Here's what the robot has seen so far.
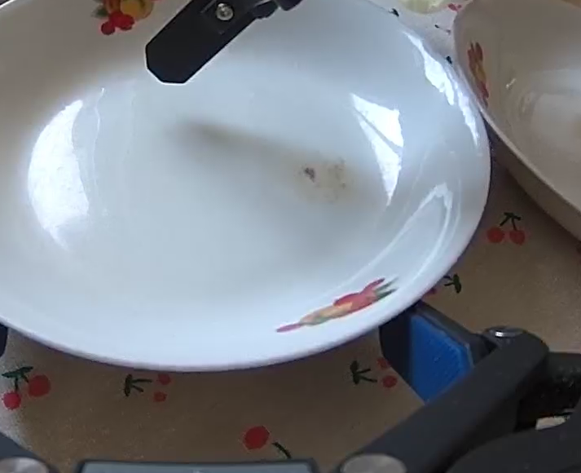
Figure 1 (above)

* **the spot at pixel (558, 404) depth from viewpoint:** 93 mm
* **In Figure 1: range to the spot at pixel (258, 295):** 165 mm
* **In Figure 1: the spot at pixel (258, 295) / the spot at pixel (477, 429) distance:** 95 mm
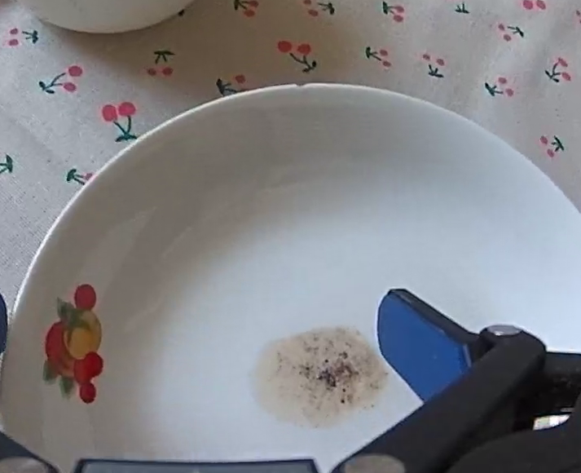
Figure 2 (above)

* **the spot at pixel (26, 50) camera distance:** 210 mm
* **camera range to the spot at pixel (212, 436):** 158 mm
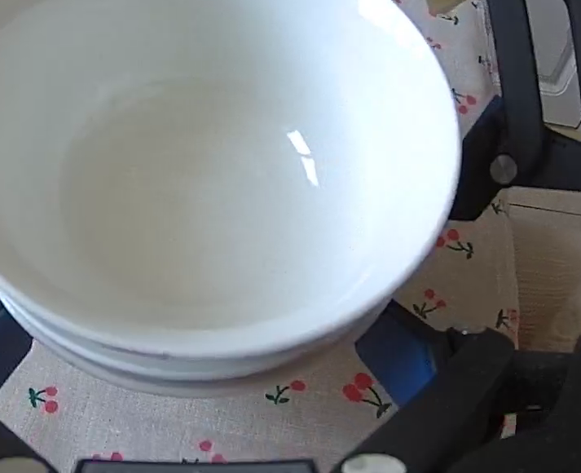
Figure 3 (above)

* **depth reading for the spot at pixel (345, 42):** 145 mm
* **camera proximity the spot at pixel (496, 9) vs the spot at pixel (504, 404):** The spot at pixel (504, 404)
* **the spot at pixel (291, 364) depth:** 105 mm
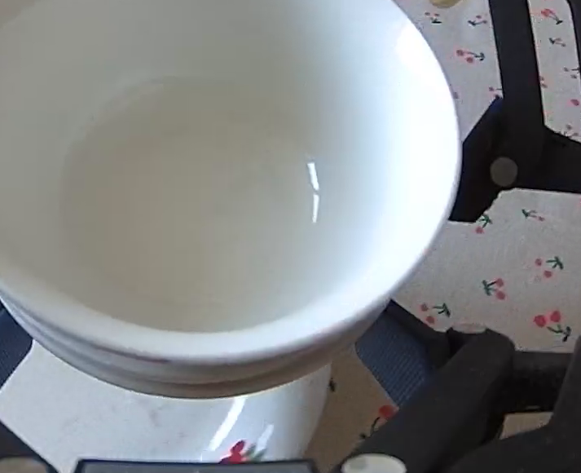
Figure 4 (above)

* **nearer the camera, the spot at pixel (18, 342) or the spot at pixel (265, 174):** The spot at pixel (18, 342)
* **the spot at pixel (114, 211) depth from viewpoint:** 147 mm
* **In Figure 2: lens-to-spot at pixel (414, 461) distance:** 69 mm
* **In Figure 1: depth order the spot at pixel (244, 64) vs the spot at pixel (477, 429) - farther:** The spot at pixel (244, 64)
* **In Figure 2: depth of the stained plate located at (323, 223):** 183 mm
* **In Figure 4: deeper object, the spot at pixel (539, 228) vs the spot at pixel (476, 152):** The spot at pixel (539, 228)
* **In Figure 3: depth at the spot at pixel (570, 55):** 815 mm
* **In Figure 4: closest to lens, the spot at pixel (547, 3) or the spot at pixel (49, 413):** The spot at pixel (49, 413)
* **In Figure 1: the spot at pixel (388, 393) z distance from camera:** 160 mm
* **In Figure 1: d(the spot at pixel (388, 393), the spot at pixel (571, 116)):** 158 mm
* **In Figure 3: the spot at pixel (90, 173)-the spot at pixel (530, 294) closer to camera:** The spot at pixel (90, 173)
